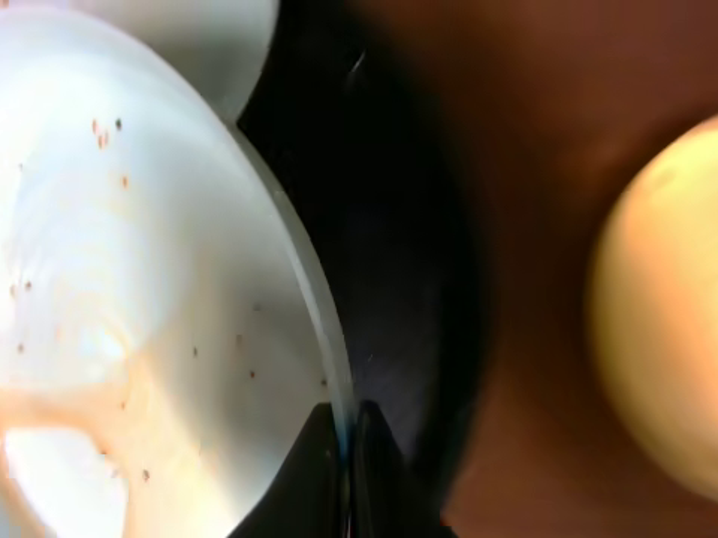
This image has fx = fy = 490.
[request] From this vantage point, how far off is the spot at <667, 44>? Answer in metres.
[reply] Estimated at 0.281 metres.
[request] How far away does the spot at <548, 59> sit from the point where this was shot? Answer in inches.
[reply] I'd estimate 10.3 inches.
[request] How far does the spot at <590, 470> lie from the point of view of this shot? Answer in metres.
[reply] I'd say 0.244 metres.
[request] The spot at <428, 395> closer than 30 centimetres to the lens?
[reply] Yes
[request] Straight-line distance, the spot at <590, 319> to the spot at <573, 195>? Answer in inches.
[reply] Looks like 2.5 inches.
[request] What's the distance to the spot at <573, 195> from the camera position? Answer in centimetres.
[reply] Somewhere near 25.6 centimetres.
